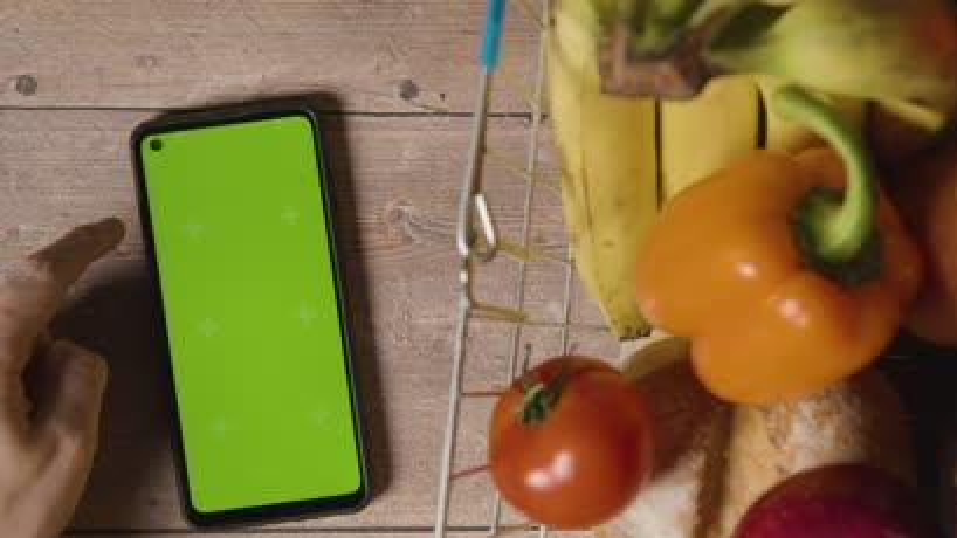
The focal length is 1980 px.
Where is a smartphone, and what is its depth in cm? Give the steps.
Position in the image: (249, 314)
Edges: (221, 113), (281, 515)
Size in the image = sqrt((281 - 221)^2 + (515 - 113)^2) = 406 px
Physical size ≈ 16.7 cm
Depth = focal length * physical size / size in the image = 1980 * 16.7 / 406 = 81.4 cm
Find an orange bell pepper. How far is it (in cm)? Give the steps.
Position in the image: (780, 265)
Edges: (696, 373), (864, 155)
Size in the image = sqrt((864 - 696)^2 + (373 - 155)^2) = 275 px
Physical size ≈ 8.8 cm
Depth = focal length * physical size / size in the image = 1980 * 8.8 / 275 = 63.4 cm
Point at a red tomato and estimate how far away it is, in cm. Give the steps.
Position in the image: (572, 443)
Edges: (532, 518), (611, 368)
Size in the image = sqrt((611 - 532)^2 + (518 - 368)^2) = 170 px
Physical size ≈ 5.6 cm
Depth = focal length * physical size / size in the image = 1980 * 5.6 / 170 = 65.2 cm
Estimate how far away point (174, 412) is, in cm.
80.9
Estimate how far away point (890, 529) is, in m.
0.619
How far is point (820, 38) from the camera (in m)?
0.612
